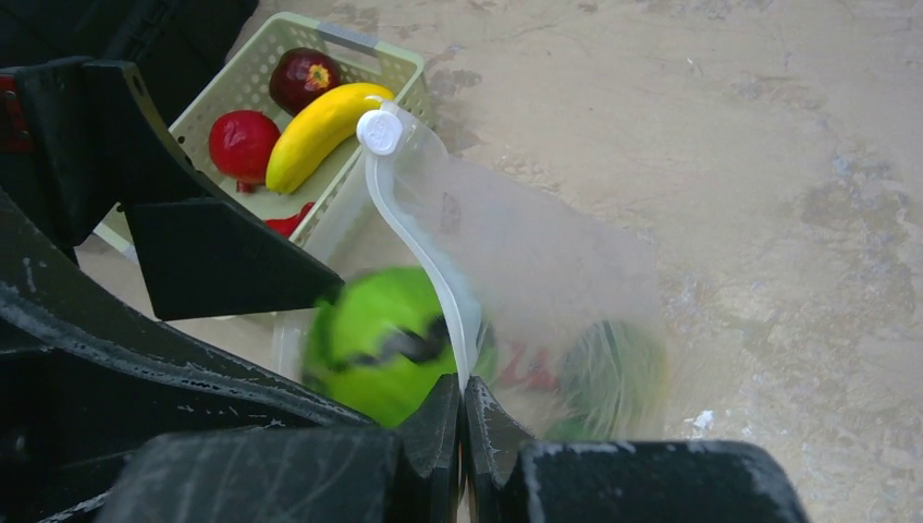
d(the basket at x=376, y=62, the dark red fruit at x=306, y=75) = 7.3 cm.
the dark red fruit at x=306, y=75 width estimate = 7.6 cm.
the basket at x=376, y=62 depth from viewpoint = 46.9 cm.
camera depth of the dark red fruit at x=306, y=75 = 47.5 cm.
